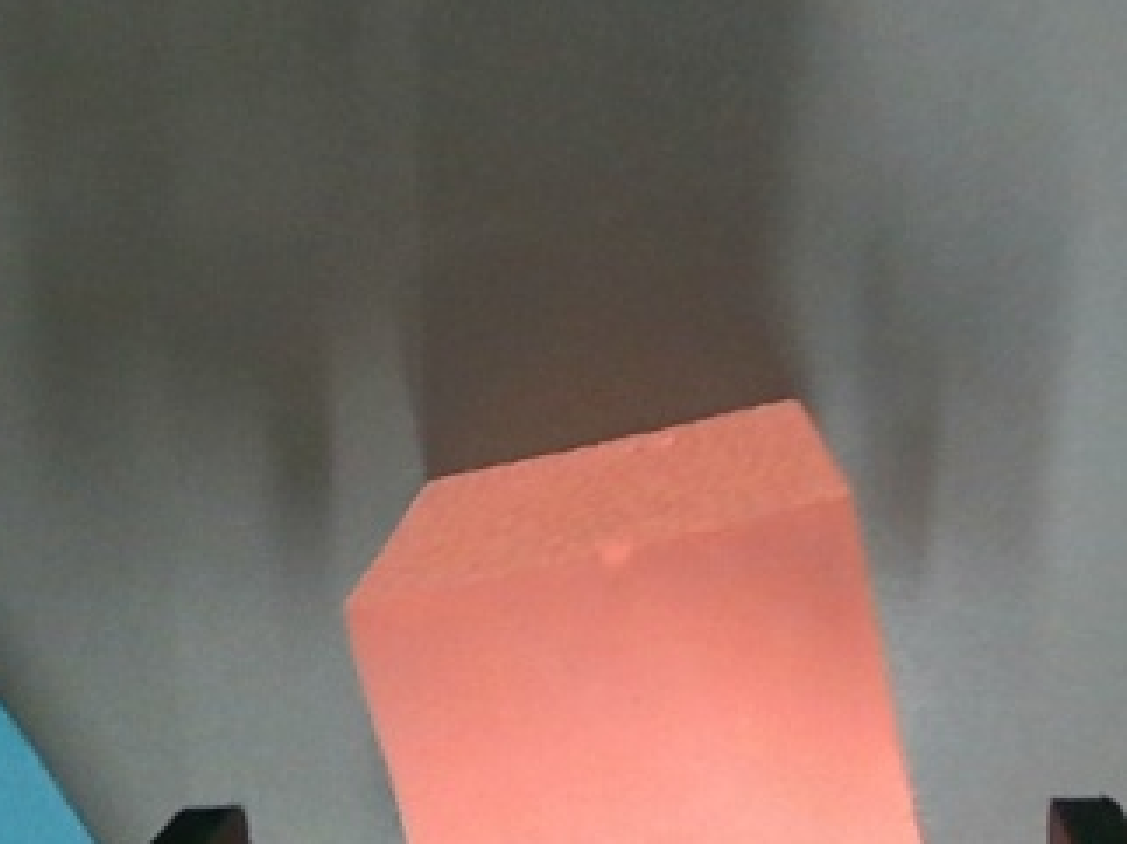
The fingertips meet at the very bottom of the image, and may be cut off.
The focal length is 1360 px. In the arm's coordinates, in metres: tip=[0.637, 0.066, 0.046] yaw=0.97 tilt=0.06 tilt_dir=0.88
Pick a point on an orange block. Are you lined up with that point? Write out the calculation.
Orange block: at (614, 639)
Spot straight below the gripper: (653, 821)
Error right in the image ~ -0.004 m
Error up in the image ~ 0.025 m
Image right, in the arm's axes = (cos(yaw), sin(yaw)) = (cos(0.97), sin(0.97)) = (0.565, 0.825)
Image up, in the arm's axes = (-sin(yaw), cos(yaw)) = (-0.825, 0.565)
Move = error right * image right + error up * image up = -0.004 * (0.565, 0.825) + 0.025 * (-0.825, 0.565) = (-0.023, 0.011) m
Goal = tip + move = (0.637, 0.066) + (-0.023, 0.011) = (0.614, 0.077) m
Distance to move = sqrt((-0.023)**2 + 0.011**2) = 0.025 m
Lined up (within 0.02 m)? 0.025 >= 0.02, so no
